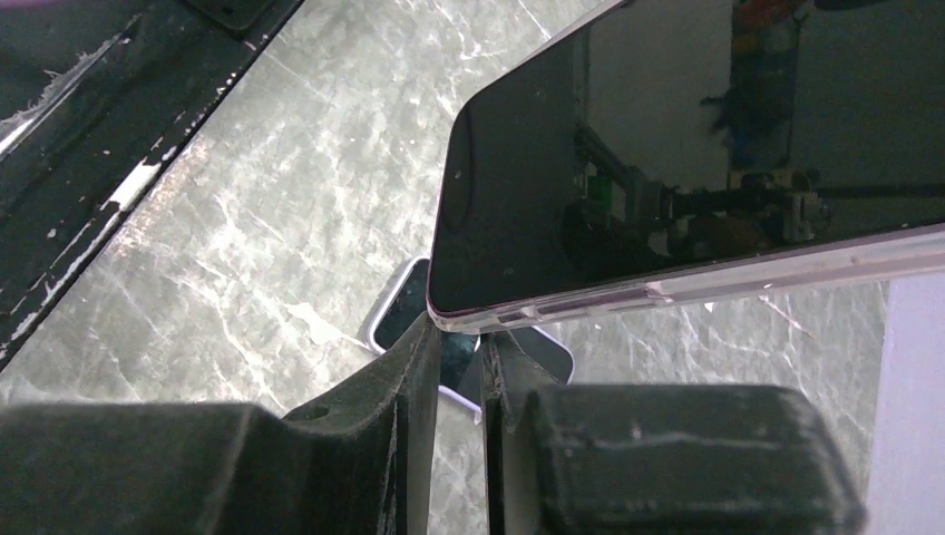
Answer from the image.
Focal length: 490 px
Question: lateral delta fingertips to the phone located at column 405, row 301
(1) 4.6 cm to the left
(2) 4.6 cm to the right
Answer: (1)

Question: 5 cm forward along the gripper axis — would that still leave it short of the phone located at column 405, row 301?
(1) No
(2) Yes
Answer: (2)

